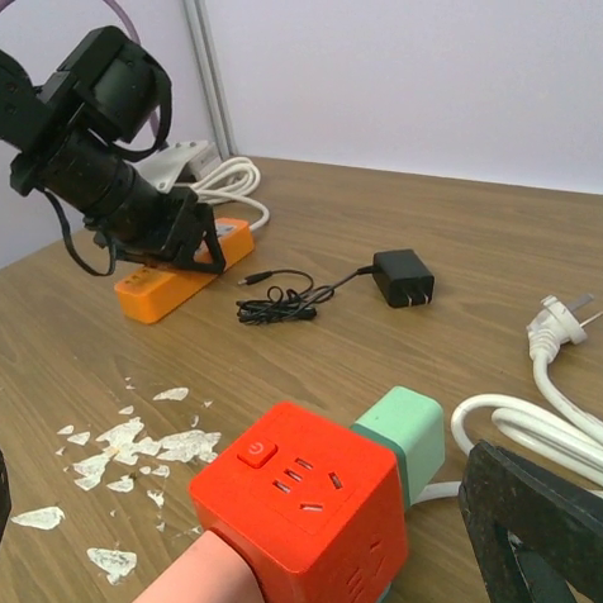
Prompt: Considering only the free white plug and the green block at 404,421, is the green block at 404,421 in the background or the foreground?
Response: The foreground

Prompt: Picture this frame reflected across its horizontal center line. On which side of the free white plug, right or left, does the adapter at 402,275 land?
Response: Left

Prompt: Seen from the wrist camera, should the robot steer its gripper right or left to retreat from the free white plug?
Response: Left

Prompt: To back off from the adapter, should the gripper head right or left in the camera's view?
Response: Left

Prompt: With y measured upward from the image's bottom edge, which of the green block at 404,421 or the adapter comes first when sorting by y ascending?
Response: The green block

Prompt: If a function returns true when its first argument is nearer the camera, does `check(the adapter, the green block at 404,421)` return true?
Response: No

